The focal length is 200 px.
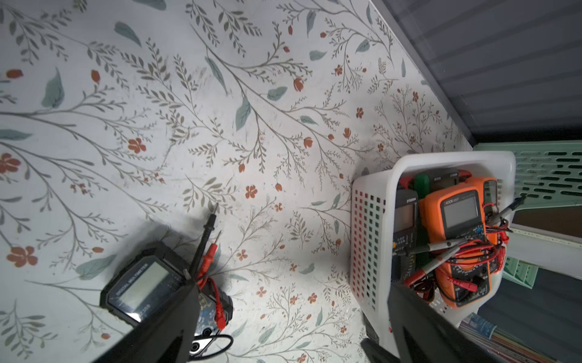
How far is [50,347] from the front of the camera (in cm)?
19.3

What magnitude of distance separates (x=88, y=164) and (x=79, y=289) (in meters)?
0.115

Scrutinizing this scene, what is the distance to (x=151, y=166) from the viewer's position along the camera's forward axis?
0.213 metres

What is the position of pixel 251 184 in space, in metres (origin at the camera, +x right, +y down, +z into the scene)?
(-0.050, 0.004, 0.263)

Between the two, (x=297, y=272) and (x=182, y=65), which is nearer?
(x=182, y=65)

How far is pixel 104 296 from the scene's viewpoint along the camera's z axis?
18.6 cm

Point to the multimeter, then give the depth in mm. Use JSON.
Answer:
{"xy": [148, 289], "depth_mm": 200}

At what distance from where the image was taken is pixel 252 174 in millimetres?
262

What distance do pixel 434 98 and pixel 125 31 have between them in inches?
19.74

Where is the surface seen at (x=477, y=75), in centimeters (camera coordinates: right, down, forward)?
(36.1, -19.2, 39.3)

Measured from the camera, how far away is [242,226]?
26.4cm

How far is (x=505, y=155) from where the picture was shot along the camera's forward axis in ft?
1.160

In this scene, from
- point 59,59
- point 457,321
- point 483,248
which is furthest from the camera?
point 457,321

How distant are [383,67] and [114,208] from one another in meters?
0.417

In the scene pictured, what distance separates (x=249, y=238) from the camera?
10.62 inches

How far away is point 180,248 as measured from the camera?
0.235 metres

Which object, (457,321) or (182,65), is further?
(457,321)

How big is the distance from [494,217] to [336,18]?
0.407 metres
